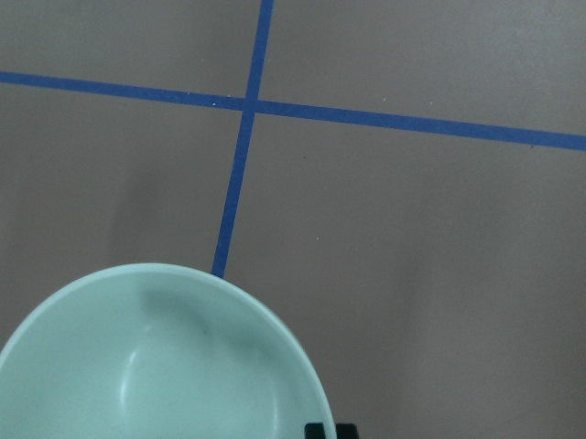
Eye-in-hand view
Operator: The green bowl at (157, 361) and the point at (525, 26): which is further from the camera? Answer in a sentence.
Robot: Of the pair the green bowl at (157, 361) and the point at (525, 26), the one farther out is the point at (525, 26).
Operator: The point at (382, 327): more than 20 cm from the lens or not? Return a boolean.
Robot: True
Operator: The point at (104, 19) and the point at (70, 420): which is further from the camera? Answer in a sentence.
Robot: Of the point at (104, 19) and the point at (70, 420), the camera is farther from the point at (104, 19).
